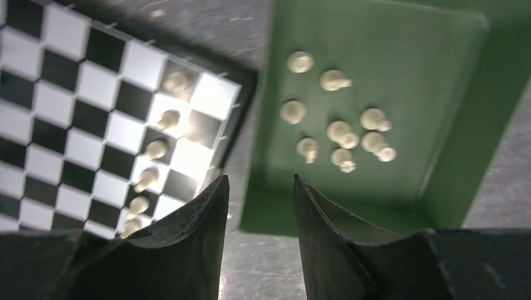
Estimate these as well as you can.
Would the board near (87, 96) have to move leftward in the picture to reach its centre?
no
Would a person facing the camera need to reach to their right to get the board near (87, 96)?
yes
